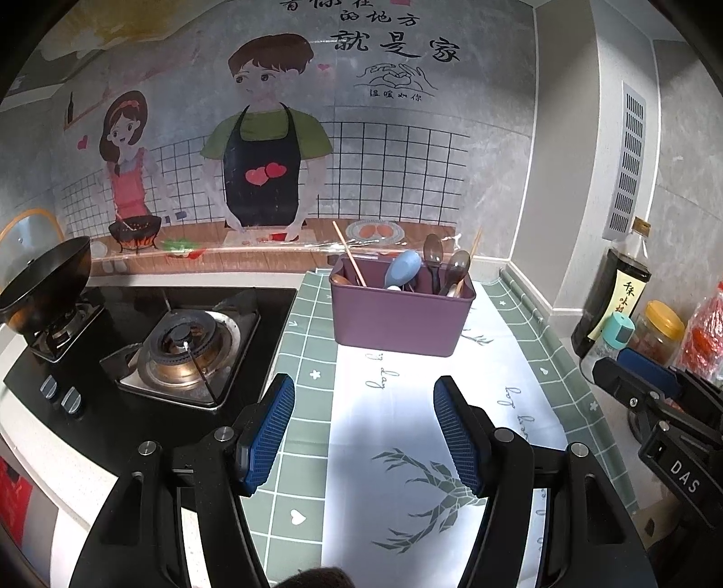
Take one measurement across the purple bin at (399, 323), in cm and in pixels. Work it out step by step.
Actual span ≈ 17.8 cm
Edges: (331, 296), (467, 314)
Span in pixels = √((467 - 331)² + (314 - 296)²) = 137 px
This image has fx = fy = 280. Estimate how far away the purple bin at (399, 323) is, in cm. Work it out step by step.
Distance = focal length × actual span / span in pixels = 280 × 17.8 / 137 = 36.4 cm
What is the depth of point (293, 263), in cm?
57.3
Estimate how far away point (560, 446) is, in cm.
25.2
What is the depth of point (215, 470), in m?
0.06
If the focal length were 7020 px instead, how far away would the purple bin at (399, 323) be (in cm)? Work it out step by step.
Distance = focal length × actual span / span in pixels = 7020 × 17.8 / 137 = 912.1 cm
